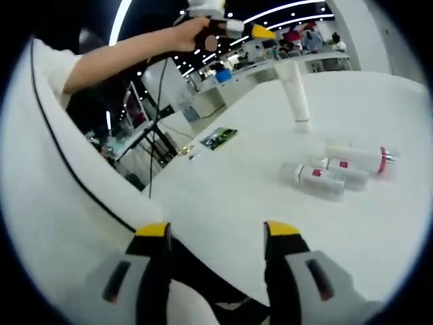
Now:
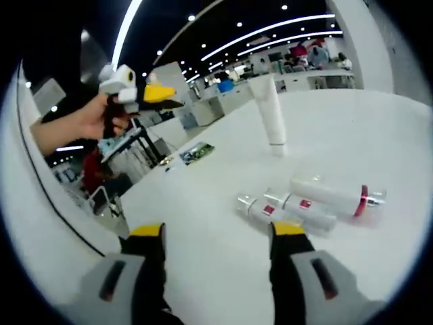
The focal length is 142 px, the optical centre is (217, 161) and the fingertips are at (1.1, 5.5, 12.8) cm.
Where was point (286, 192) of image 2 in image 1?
[324, 158]
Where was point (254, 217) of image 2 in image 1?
[305, 181]
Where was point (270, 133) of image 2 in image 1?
[295, 111]
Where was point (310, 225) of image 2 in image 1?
[350, 181]
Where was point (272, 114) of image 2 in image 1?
[296, 93]
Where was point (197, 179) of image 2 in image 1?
[228, 161]
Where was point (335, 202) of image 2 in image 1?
[364, 162]
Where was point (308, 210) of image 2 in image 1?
[347, 169]
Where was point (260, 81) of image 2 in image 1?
[286, 64]
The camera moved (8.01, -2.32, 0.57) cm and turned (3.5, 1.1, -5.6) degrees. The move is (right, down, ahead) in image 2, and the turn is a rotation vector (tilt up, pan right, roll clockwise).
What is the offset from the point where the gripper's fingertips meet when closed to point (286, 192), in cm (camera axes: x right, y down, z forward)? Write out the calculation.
In image 1: (324, 158)
Lens distortion: too large to triangulate
Depth by eye ≈ 19.1 cm
Right of the camera ≈ 10.3 cm
Down from the camera ≈ 4.7 cm
Offset = (right, down, depth) - fingertips = (10.3, 4.7, 19.1) - (1.1, 5.5, 12.8) = (9.2, -0.8, 6.3) cm
Is that point where the fingertips would close? no
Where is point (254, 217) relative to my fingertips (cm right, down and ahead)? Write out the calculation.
In image 1: (305, 181)
Lens distortion: too large to triangulate
Depth by eye ≈ 19.1 cm
Right of the camera ≈ 5.3 cm
Down from the camera ≈ 8.3 cm
Offset = (right, down, depth) - fingertips = (5.3, 8.3, 19.1) - (1.1, 5.5, 12.8) = (4.2, 2.8, 6.3) cm
Is that point where the fingertips would close? no
